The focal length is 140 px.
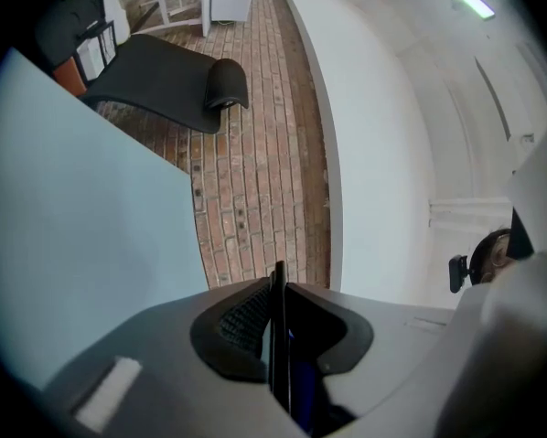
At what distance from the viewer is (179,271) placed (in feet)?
1.19

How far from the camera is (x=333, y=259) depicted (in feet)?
2.36

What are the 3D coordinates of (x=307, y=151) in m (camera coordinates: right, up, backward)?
(0.182, 0.361, -0.679)

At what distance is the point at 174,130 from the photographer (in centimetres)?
49.3

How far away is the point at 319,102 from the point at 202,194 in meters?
0.79

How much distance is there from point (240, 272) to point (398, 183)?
3.720ft

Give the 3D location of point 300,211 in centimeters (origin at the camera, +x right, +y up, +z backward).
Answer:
(13.9, 3.8, -70.4)

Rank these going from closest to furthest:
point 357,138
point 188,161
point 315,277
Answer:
1. point 188,161
2. point 357,138
3. point 315,277

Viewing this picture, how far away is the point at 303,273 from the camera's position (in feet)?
2.46

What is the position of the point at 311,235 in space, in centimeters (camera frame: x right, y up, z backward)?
(20.6, -9.1, -73.6)

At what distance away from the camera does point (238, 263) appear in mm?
643

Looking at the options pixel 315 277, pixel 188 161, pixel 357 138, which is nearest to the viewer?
pixel 188 161

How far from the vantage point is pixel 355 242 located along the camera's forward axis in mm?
656

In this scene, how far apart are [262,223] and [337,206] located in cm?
38.1

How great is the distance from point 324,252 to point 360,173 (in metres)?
0.49

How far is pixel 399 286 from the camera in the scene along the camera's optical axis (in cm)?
87.5

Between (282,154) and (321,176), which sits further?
(321,176)

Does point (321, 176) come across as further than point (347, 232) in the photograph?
Yes

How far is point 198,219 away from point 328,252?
0.72 meters

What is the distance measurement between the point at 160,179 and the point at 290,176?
1.777ft

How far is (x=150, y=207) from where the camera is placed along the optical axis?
0.25 m

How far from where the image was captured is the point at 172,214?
0.37 m

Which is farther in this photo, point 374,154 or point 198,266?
point 374,154
